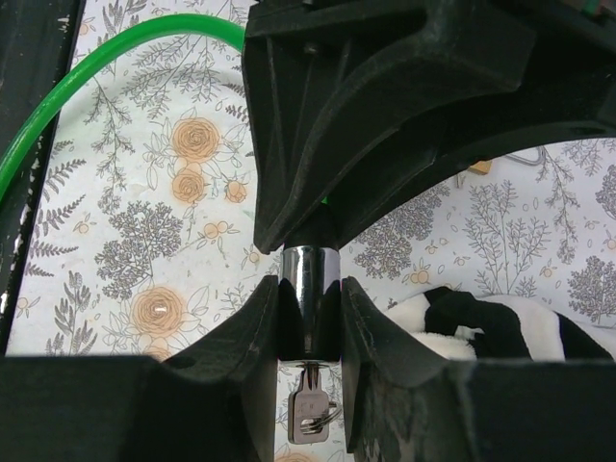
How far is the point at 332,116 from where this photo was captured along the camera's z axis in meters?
0.099

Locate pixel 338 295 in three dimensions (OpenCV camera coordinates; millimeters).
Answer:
(10, 22, 142)

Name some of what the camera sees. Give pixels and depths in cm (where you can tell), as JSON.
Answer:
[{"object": "chrome lock cylinder", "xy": [310, 284], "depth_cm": 13.8}, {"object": "dark key", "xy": [310, 416]}]

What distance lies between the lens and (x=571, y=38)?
0.078 meters

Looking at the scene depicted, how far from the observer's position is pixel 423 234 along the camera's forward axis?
0.365m

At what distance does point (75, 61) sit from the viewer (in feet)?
1.170

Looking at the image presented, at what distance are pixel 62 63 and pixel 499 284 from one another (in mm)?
424

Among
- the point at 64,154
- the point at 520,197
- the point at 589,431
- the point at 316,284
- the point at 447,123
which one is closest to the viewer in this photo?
the point at 589,431

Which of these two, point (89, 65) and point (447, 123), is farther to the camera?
point (89, 65)

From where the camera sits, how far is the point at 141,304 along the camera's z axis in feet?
1.098

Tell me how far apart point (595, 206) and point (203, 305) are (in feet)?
1.208

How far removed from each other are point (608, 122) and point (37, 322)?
37.7cm

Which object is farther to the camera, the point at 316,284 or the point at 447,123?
the point at 316,284

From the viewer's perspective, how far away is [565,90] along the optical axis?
0.296ft

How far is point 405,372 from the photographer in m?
0.067

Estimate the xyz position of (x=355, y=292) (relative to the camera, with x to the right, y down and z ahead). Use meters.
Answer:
(0.015, 0.019, 0.126)

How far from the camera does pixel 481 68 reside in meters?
0.069
